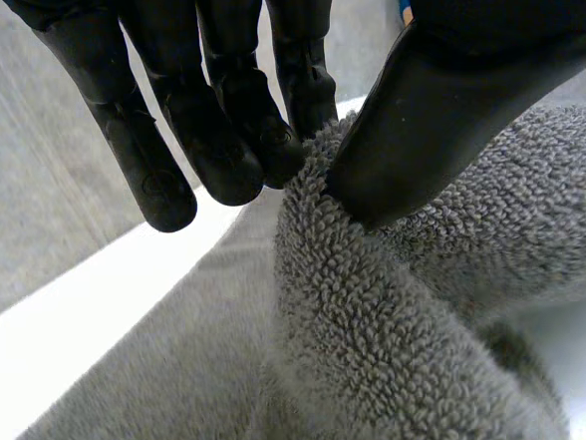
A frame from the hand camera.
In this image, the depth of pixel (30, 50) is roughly 0.520 metres.
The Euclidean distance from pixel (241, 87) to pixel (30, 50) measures 0.539 metres.
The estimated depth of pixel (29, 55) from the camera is 0.519 metres.
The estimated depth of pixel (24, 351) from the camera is 0.347 metres.
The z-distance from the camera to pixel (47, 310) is 0.424 metres.
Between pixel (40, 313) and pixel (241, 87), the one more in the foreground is pixel (241, 87).
